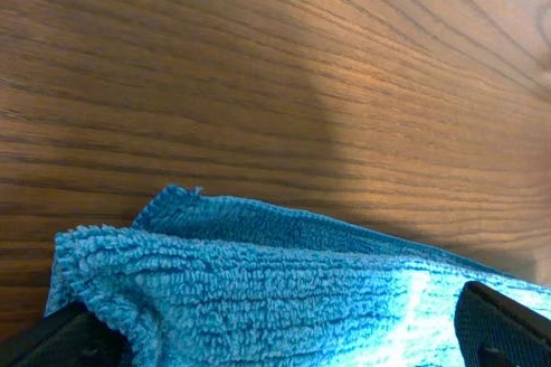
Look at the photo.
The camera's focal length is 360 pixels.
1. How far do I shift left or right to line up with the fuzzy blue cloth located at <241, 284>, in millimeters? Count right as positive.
-10
